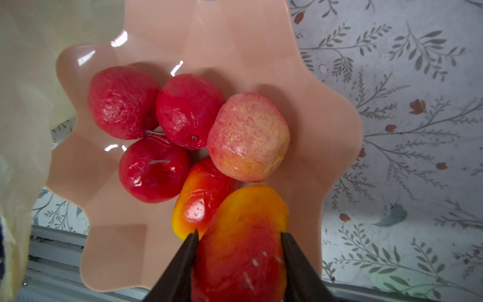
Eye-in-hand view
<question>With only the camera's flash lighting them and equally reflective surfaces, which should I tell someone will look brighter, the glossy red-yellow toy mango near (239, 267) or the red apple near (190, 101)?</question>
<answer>The glossy red-yellow toy mango.</answer>
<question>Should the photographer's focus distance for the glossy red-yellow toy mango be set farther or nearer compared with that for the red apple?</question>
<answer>Nearer.</answer>
